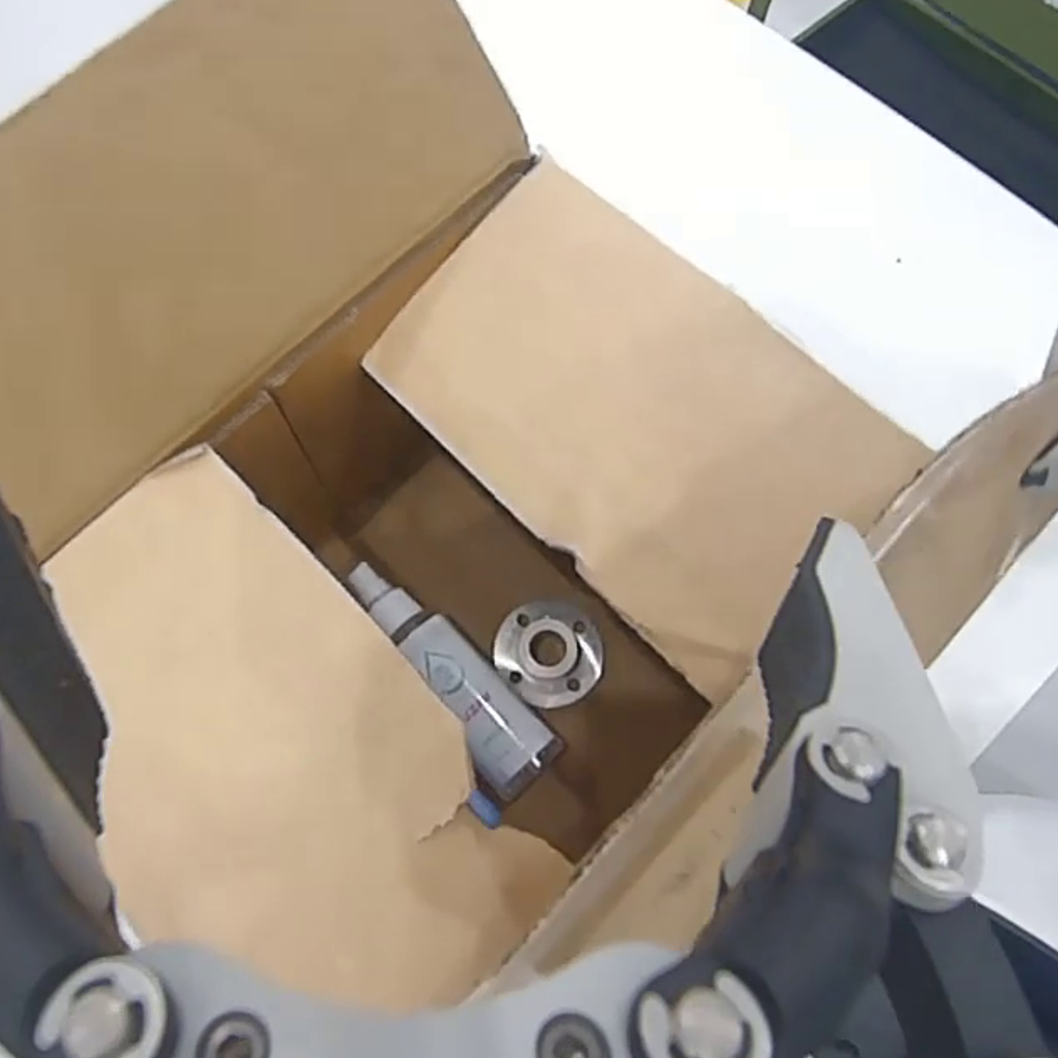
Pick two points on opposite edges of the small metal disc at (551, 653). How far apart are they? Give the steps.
Physical size: about 5.4 cm
Endpoints: (514, 611), (587, 694)
Size in pixels = sqrt((587 - 514)^2 + (694 - 611)^2) = 111 px
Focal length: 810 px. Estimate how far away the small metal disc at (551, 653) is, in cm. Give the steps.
Depth = focal length * physical size / size in pixels = 810 * 5.4 / 111 = 39.4 cm
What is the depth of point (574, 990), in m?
0.061
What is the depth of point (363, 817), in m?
0.250
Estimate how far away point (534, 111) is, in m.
0.563
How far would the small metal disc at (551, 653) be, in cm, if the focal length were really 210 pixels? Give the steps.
Depth = focal length * physical size / size in pixels = 210 * 5.4 / 111 = 10.2 cm
